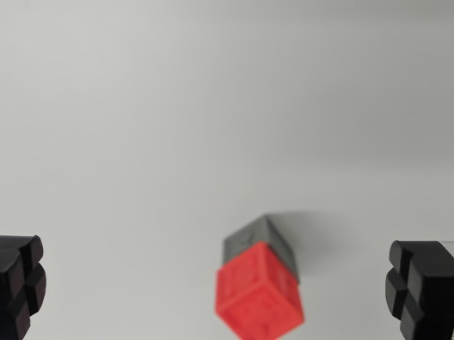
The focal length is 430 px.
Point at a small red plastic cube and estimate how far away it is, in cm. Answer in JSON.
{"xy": [259, 291], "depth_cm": 35.1}
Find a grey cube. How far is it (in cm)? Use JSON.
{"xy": [247, 240], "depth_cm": 42.6}
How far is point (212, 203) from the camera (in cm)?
44.5
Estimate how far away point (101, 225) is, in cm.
45.6
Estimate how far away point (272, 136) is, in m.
0.419
